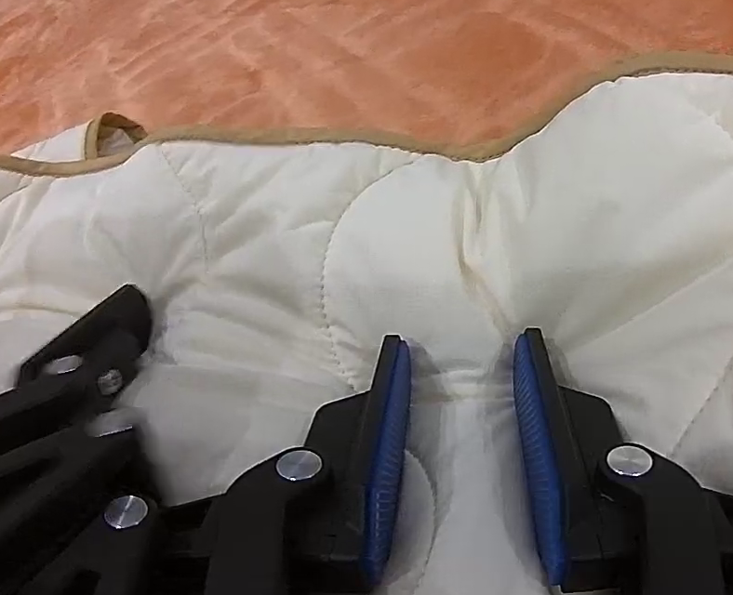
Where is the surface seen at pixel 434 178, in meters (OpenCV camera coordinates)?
(0.016, -0.028, 0.135)

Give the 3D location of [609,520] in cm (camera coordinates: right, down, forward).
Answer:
(3.1, 3.1, 7.0)

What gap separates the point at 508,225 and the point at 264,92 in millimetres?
132

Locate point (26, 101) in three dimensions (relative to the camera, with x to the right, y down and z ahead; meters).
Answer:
(-0.195, -0.098, 0.269)

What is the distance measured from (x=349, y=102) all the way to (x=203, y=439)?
0.130m

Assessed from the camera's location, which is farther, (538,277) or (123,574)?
(538,277)

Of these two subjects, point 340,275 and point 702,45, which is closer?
point 340,275

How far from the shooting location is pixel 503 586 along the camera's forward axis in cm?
8.2

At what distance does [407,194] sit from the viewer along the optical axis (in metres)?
0.134

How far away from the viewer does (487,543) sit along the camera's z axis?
0.291 feet

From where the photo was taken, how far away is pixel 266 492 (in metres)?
0.076

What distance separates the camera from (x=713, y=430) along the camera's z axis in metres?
0.082

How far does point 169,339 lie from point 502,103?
124 mm

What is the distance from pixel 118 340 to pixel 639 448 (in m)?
0.109

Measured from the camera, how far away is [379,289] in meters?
0.126

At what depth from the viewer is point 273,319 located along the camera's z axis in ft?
0.434

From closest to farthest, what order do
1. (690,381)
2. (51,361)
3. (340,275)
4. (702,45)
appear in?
1. (690,381)
2. (51,361)
3. (340,275)
4. (702,45)

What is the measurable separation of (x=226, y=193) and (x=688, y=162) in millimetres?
111

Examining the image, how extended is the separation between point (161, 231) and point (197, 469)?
68 millimetres

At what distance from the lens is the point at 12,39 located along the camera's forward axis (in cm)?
34.0

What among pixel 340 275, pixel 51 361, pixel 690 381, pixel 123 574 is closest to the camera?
pixel 123 574

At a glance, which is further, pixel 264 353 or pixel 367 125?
pixel 367 125

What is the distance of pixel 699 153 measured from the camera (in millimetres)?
96
